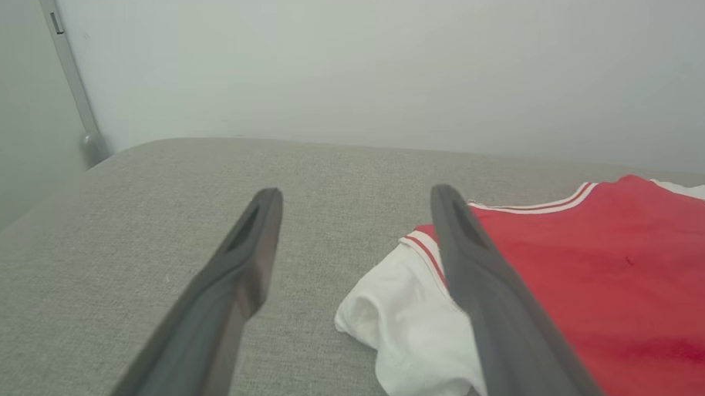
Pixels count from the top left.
Input: What depth does the camera see the pale wall located at (422, 21) at? (in cm)
Output: 55.6 centimeters
Input: Could you estimate how far point (666, 236) is from the camera? (in cm)
Output: 29.9 centimeters
Input: Where in the image can you see a grey strip?
Output: (64, 51)
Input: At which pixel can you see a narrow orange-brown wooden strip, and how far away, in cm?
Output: not in frame
Input: Which is at less depth: point (611, 11) or point (305, 166)?
Output: point (305, 166)
